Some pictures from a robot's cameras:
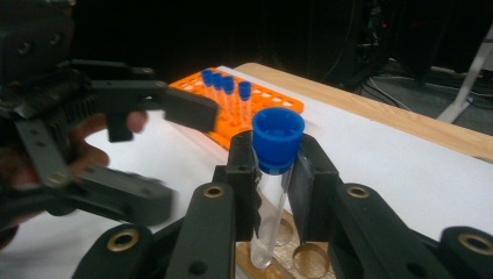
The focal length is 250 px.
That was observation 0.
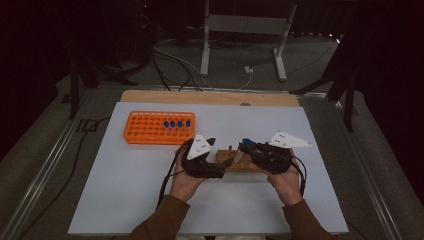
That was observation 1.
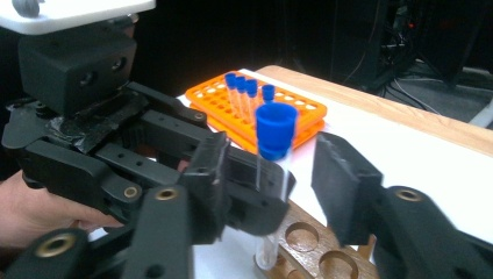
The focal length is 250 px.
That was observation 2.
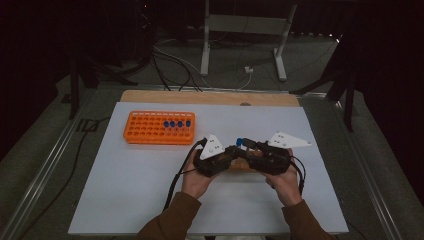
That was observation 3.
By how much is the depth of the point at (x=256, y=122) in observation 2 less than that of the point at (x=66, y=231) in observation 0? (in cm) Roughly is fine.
22
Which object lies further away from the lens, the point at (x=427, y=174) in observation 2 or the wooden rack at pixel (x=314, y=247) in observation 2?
point at (x=427, y=174) in observation 2
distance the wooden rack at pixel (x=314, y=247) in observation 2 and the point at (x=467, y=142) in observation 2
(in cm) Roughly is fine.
35
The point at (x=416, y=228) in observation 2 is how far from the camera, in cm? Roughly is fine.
7
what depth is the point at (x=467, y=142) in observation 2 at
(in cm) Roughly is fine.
37
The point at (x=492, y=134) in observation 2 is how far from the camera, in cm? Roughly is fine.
38
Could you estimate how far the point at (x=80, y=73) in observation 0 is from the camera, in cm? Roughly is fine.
15
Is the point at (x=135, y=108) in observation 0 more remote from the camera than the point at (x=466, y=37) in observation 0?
No
